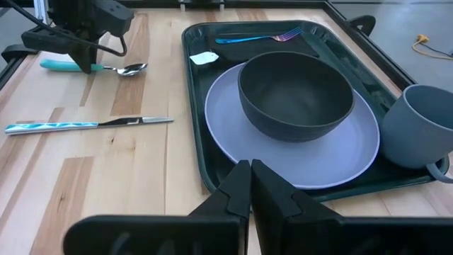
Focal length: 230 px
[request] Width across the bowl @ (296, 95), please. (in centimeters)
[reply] 14.2
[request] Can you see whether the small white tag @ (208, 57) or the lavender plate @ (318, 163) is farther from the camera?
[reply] small white tag
